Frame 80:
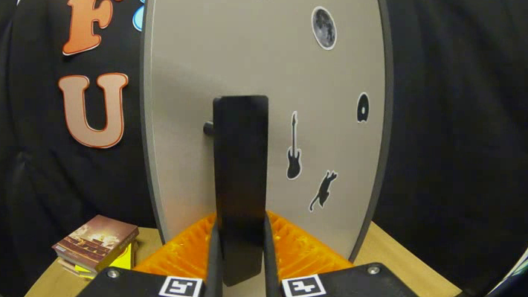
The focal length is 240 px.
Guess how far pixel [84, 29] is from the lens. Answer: Pixel [84, 29] has a depth from the camera of 58.2 cm.
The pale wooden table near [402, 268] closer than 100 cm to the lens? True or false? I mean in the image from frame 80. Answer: true
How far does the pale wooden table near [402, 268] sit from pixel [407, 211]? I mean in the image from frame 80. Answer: distance from pixel [407, 211] to the pale wooden table near [402, 268] is roughly 57.4 cm
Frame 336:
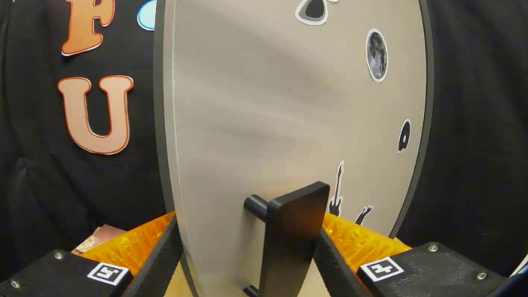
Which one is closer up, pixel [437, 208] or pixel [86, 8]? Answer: Of the two, pixel [437, 208] and pixel [86, 8], the one nearest the camera is pixel [86, 8].
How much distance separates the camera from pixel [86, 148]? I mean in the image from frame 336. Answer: Relative to the camera, pixel [86, 148] sits at a depth of 65.5 cm.
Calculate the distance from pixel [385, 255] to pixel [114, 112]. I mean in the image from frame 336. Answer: The distance from pixel [385, 255] to pixel [114, 112] is 76.6 cm.
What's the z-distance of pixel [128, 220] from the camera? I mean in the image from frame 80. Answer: Along the camera's viewing axis, pixel [128, 220] is 77.2 cm out.
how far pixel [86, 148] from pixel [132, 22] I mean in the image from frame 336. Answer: Pixel [132, 22] lies at a distance from pixel [86, 148] of about 49.8 cm.
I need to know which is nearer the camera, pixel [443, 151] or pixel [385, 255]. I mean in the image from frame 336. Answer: In the comparison between pixel [443, 151] and pixel [385, 255], the closer to the camera is pixel [385, 255].
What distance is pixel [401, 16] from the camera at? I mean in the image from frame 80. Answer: Pixel [401, 16] has a depth from the camera of 80.3 cm.
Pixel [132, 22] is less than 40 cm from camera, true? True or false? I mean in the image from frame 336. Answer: false
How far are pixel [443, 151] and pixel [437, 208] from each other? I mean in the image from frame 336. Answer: Pixel [443, 151] and pixel [437, 208] are 31.2 cm apart.
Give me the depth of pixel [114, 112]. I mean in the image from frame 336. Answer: From the lens, pixel [114, 112] is about 63.7 cm away.
